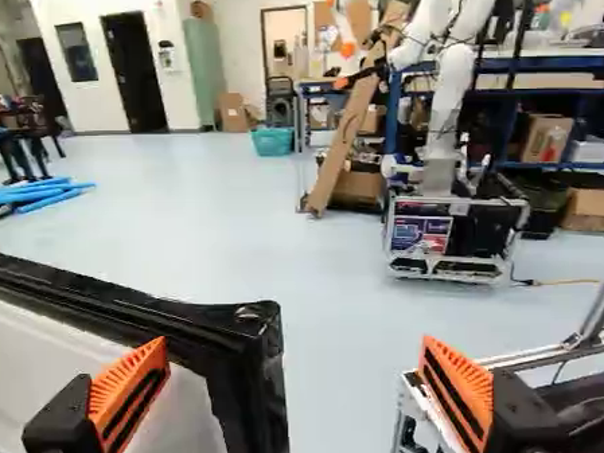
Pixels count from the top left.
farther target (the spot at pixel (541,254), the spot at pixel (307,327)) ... The spot at pixel (541,254)
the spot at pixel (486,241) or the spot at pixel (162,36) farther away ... The spot at pixel (162,36)
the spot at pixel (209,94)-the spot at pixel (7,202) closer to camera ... The spot at pixel (7,202)
